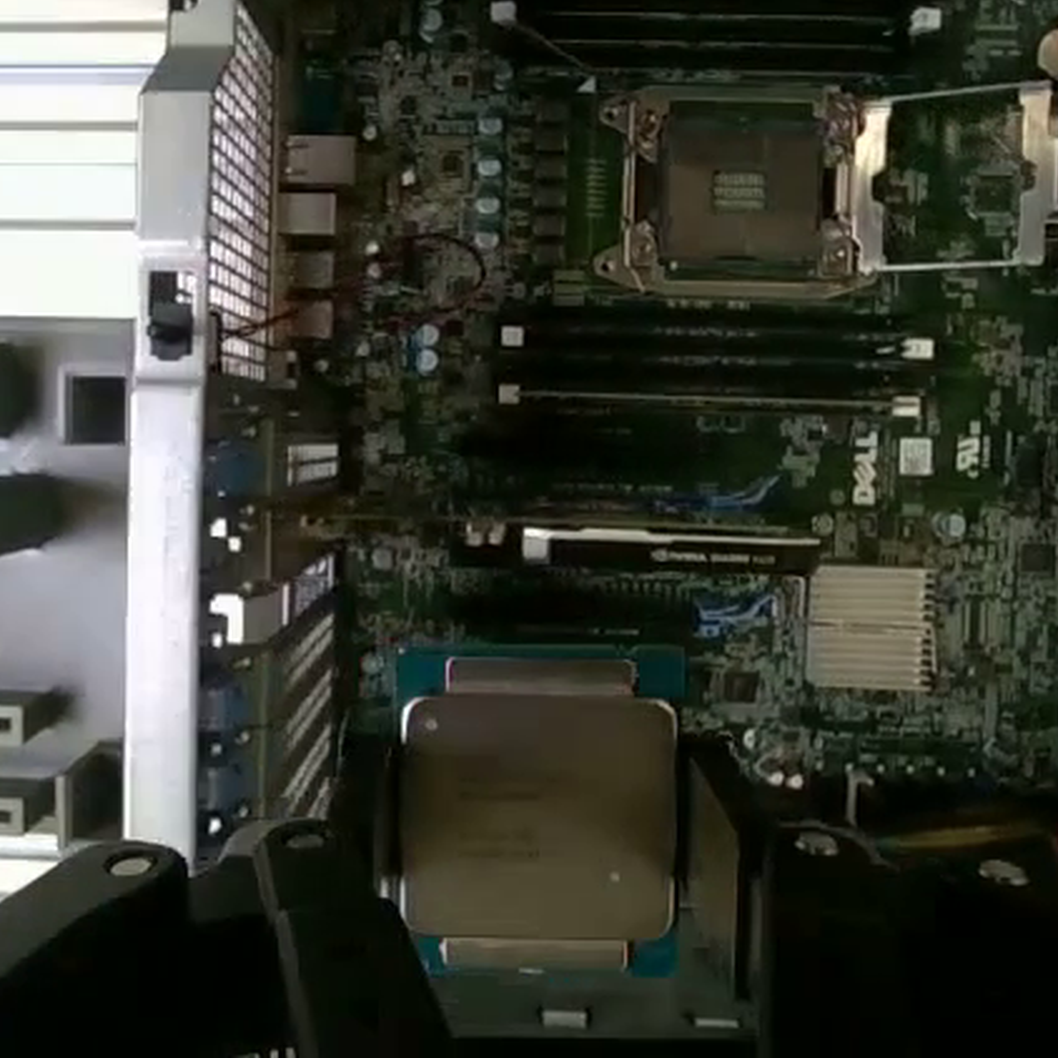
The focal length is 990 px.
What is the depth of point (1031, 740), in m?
0.364
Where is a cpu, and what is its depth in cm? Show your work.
Pixel: (532, 813)
Edges: (533, 967), (537, 649)
Size in the image = √((537 - 533)² + (967 - 649)²) = 318 px
Actual size ≈ 5.0 cm
Distance from the camera = focal length × actual size / size in the image = 990 × 5.0 / 318 = 15.6 cm
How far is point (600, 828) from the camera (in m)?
0.155
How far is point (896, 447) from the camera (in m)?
0.364
